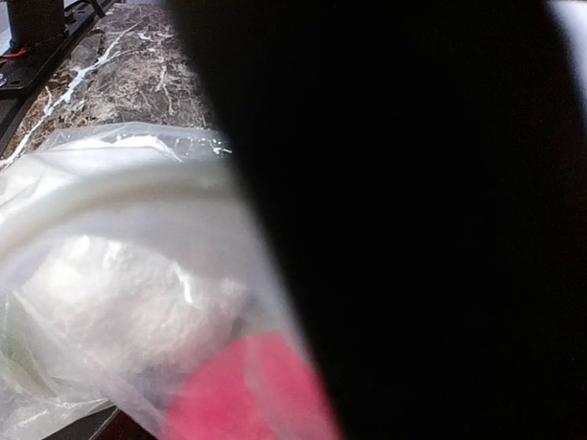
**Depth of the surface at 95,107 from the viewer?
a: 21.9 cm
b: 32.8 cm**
a

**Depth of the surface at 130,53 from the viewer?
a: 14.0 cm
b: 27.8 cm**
b

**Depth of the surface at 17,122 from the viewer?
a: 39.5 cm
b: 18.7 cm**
b

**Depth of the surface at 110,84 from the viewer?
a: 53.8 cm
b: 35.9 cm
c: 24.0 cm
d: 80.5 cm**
c

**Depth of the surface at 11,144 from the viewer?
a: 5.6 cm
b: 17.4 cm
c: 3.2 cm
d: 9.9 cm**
b

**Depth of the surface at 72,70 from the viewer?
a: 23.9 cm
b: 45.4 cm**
a

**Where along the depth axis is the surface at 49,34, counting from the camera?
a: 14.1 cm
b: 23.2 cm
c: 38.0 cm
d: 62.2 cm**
b

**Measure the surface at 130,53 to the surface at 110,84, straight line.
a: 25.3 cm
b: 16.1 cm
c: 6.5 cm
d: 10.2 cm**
c

